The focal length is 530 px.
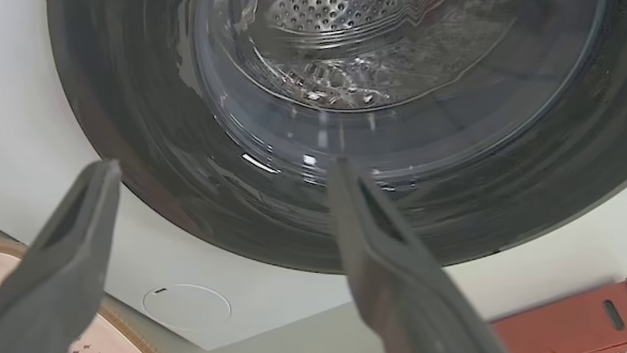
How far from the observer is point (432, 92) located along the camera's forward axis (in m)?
0.484

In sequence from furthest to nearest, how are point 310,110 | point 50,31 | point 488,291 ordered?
point 488,291 → point 310,110 → point 50,31

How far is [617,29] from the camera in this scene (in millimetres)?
396

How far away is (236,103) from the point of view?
43.5 centimetres

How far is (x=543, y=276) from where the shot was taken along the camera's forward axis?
1.432 m

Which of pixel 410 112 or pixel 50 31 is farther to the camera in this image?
pixel 410 112

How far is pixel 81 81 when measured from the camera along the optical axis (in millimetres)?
363

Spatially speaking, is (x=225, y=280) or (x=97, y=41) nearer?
(x=97, y=41)

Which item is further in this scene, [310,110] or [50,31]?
[310,110]

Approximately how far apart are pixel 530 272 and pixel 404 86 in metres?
1.079

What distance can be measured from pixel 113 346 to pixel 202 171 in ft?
0.586

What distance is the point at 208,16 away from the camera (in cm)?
37.6

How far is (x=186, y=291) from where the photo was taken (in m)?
0.642

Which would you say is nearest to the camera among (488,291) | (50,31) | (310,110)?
(50,31)

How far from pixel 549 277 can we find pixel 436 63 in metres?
1.134

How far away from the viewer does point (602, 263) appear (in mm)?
1419

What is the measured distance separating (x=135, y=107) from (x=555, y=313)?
55.33 inches

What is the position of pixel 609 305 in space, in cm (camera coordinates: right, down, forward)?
(73.7, 31.8, 148.1)

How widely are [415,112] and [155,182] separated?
243 mm

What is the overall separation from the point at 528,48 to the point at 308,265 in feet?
0.898

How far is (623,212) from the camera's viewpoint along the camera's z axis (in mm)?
1279

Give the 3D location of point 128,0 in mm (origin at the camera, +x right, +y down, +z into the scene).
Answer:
(-126, -120, 330)

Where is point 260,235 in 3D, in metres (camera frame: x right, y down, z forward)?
(-0.051, 0.055, 0.493)
